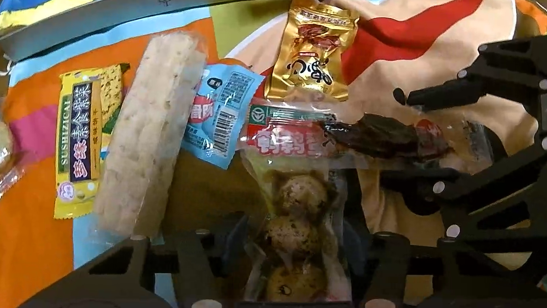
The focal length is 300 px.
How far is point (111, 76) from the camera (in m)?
0.175
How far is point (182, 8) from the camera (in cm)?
21.2
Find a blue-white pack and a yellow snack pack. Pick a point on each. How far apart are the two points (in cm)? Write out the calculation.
Blue-white pack: at (226, 93), depth ≈ 18.1 cm
Yellow snack pack: at (89, 102), depth ≈ 16.5 cm
Offset across the image ≈ 9.7 cm
Depth offset = 18.1 - 16.5 = 1.6 cm
Distance = sqrt(offset across the image^2 + depth offset^2) = sqrt(9.7^2 + 1.6^2) = 9.8 cm
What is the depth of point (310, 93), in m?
0.221
